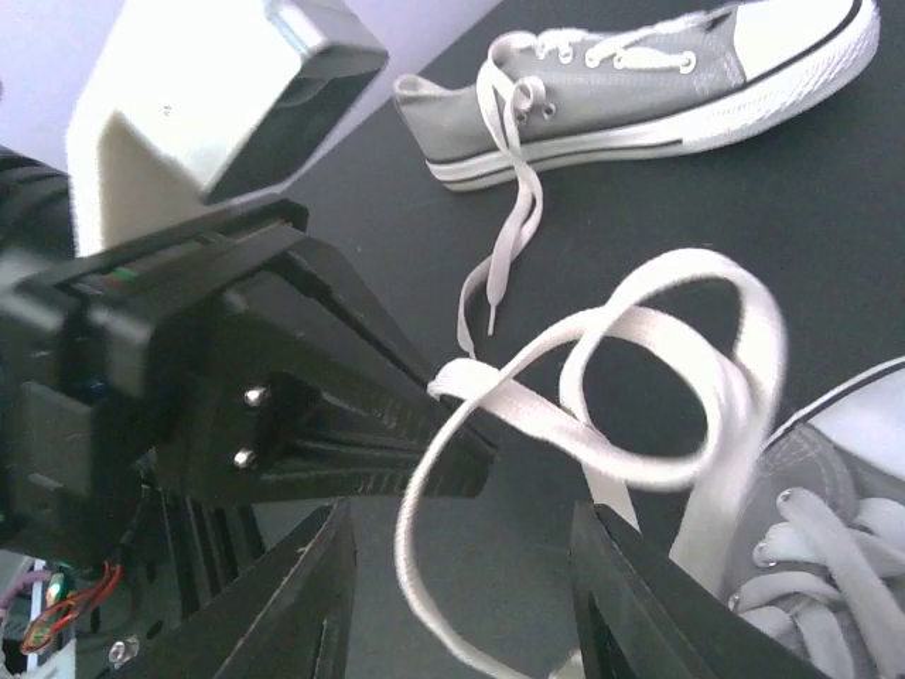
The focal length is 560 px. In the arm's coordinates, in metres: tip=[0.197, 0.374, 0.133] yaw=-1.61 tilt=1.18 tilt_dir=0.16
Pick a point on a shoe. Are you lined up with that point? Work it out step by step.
Shoe: at (699, 81)
Going straight down, the gripper lands at: (630, 655)
Error right in the image ≈ 0.092 m
Error up in the image ≈ 0.237 m
Image right, in the arm's axes = (cos(yaw), sin(yaw)) = (cos(-1.61), sin(-1.61)) = (-0.039, -0.999)
Image up, in the arm's axes = (-sin(yaw), cos(yaw)) = (0.999, -0.039)
Move = error right * image right + error up * image up = 0.092 * (-0.039, -0.999) + 0.237 * (0.999, -0.039) = (0.233, -0.101) m
New position = tip + move = (0.197, 0.374) + (0.233, -0.101) = (0.430, 0.273) m
Length of the move = sqrt(0.233^2 + (-0.101)^2) = 0.254 m
Lined up (within 0.02 m)? 0.254 >= 0.02, so no
